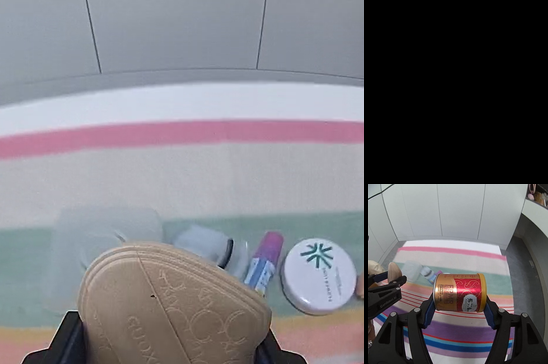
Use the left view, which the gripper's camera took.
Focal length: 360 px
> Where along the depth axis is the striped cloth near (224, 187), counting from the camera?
304 mm from the camera.
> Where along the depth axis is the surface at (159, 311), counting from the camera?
96 mm from the camera.
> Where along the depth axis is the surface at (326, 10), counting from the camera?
873 mm from the camera.
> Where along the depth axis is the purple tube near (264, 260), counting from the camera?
246 mm from the camera.
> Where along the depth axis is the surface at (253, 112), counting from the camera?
364 mm from the camera.
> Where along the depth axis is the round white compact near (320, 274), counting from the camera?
238 mm from the camera.
